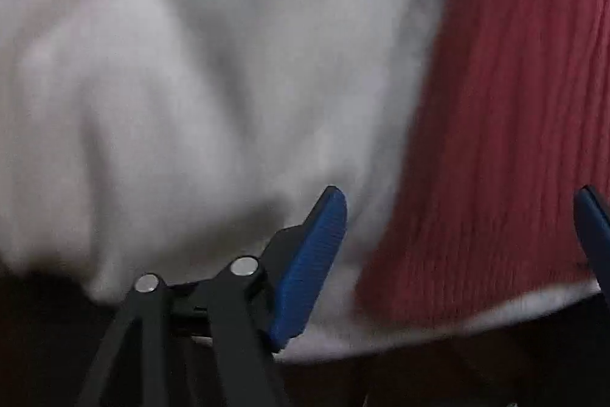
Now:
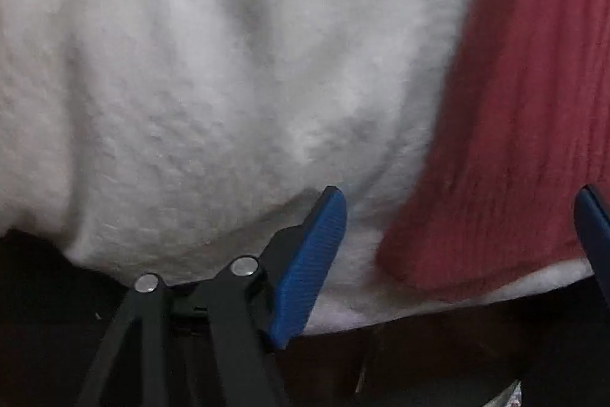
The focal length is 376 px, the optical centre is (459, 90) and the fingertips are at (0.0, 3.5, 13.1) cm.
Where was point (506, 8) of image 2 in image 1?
[464, 65]
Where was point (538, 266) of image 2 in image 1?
[513, 297]
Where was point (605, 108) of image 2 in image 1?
[574, 144]
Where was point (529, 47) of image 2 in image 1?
[490, 96]
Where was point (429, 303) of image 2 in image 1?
[411, 332]
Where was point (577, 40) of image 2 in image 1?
[540, 84]
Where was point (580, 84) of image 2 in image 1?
[546, 125]
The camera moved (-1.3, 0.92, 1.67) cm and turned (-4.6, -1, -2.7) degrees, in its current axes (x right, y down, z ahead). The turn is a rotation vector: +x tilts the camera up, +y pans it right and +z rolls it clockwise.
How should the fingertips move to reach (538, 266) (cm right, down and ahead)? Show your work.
In image 1: (513, 297)
Lens distortion: significant, but it mostly cancels in the depth
With the camera's turn undone = (513, 297) rotated by (4.6, 1, 2.7) degrees = (509, 262)
Parallax in x = 509 - 538 = -29 px
Pixels from centre = 509 - 459 = 50 px
Depth = (focal length * move right - pixels from centre * move ahead) / parallax = (376 * (-1.3) - 50 * 1.67) / (-29) = (-488.8 - 83.5) / (-29) = -572.3 / (-29) = 19.7 cm
Right of the camera ~ 4.6 cm
Down from the camera ~ 10.1 cm
Offset = (right, down, depth) - fingertips = (4.6, 10.1, 19.7) - (0.0, 3.5, 13.1) = (4.6, 6.6, 6.6) cm
Between the fingers? no
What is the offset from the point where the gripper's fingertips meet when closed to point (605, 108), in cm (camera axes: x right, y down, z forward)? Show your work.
In image 1: (574, 144)
Lens distortion: too large to triangulate
Estimated depth ~ 22.5 cm
Right of the camera ~ 9.3 cm
Down from the camera ~ 1.1 cm
Offset = (right, down, depth) - fingertips = (9.3, 1.1, 22.5) - (0.0, 3.5, 13.1) = (9.3, -2.4, 9.4) cm
Between the fingers? no
